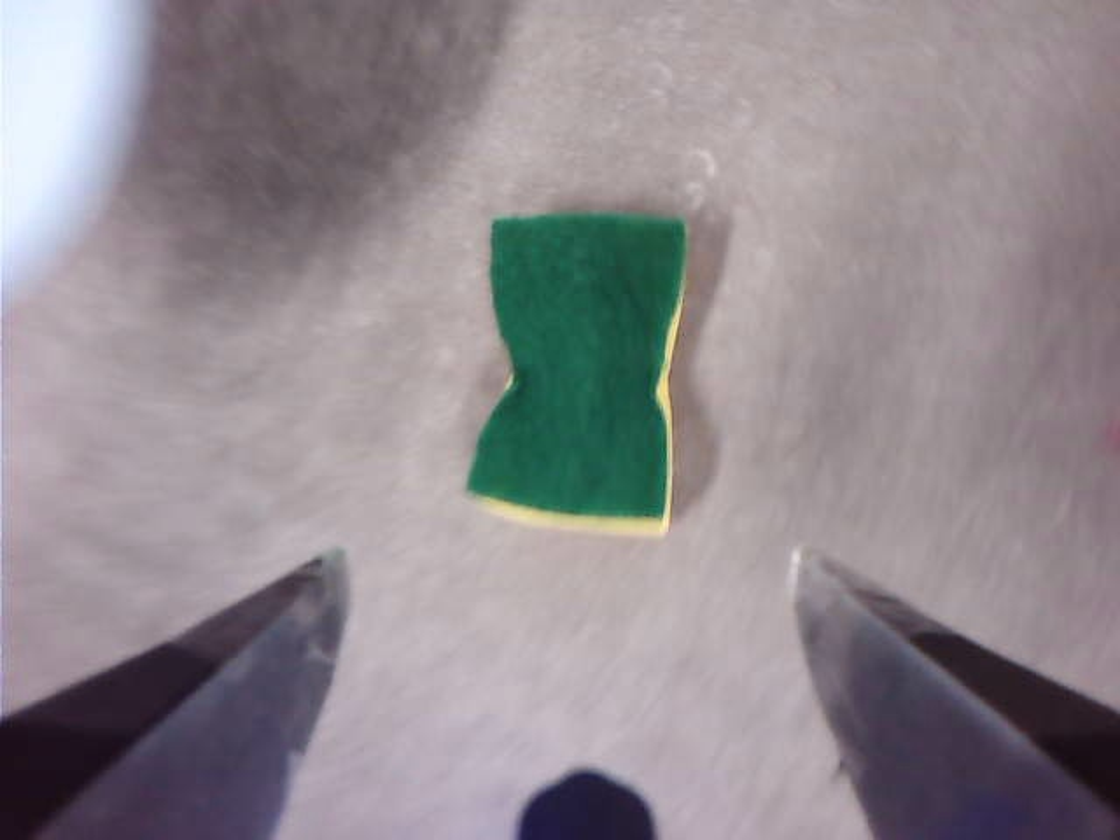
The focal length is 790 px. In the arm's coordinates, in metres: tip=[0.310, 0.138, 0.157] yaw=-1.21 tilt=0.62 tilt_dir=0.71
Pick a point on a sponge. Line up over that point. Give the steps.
Sponge: pixel (583, 368)
Where the gripper would land: (671, 579)
Offset right in the picture ~ -0.023 m
Offset up in the picture ~ 0.067 m
Picture right, in the arm's axes = (cos(yaw), sin(yaw)) = (cos(-1.21), sin(-1.21)) = (0.353, -0.936)
Picture up, in the arm's axes = (-sin(yaw), cos(yaw)) = (0.936, 0.353)
Move = offset right * picture right + offset up * picture up = -0.023 * (0.353, -0.936) + 0.067 * (0.936, 0.353) = (0.055, 0.045) m
Goal = tip + move = (0.310, 0.138) + (0.055, 0.045) = (0.365, 0.183) m
Distance to move = sqrt(0.055**2 + 0.045**2) = 0.071 m
Lined up before the move (within 0.02 m)? 0.071 >= 0.02, so no
